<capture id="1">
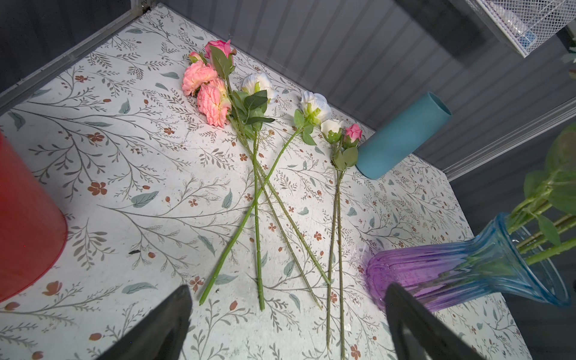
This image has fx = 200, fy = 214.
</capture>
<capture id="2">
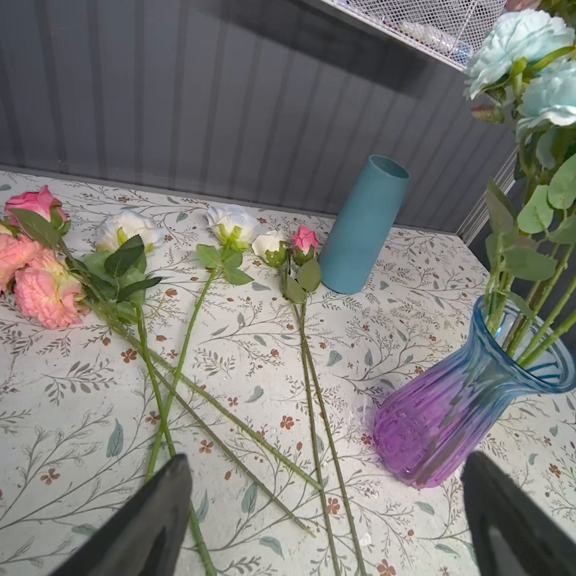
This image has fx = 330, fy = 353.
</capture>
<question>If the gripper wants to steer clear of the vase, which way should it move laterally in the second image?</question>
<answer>left</answer>
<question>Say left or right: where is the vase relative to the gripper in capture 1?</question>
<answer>right</answer>
